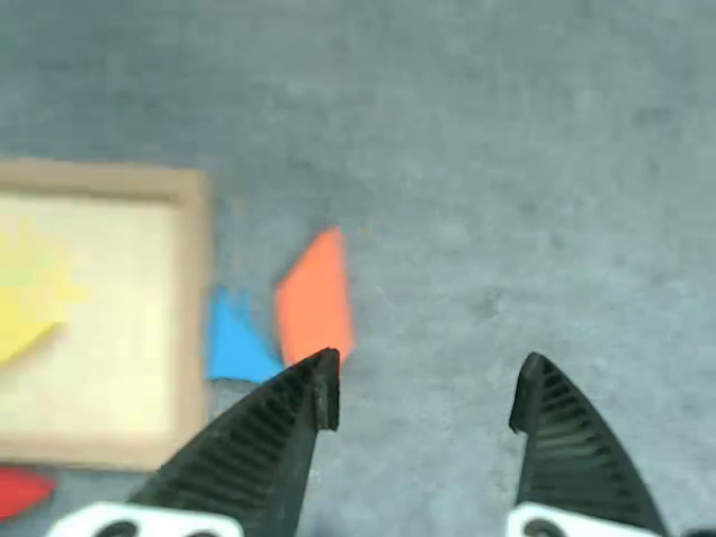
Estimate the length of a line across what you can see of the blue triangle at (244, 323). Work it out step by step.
Real span ≈ 3.5 cm
Opposite edges: (244, 293), (244, 379)
Span in pixels = 379 - 293 = 86 px
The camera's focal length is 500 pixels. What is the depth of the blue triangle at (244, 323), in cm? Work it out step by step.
Depth = focal length · real span / span in pixels = 500 · 3.5 / 86 = 20.3 cm
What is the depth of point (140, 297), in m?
0.205
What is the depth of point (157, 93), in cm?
20.3
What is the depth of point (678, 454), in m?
0.211
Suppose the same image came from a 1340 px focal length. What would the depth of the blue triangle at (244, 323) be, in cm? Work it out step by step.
Depth = focal length · real span / span in pixels = 1340 · 3.5 / 86 = 54.5 cm
